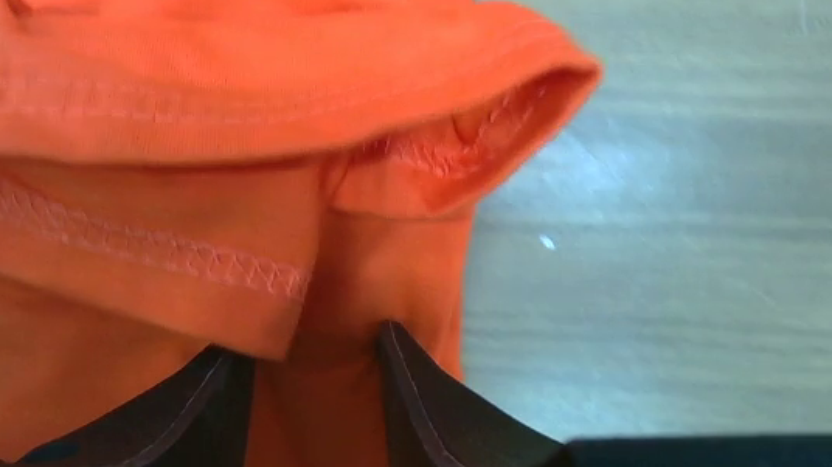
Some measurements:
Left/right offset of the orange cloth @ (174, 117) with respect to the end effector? 0.022 meters to the left
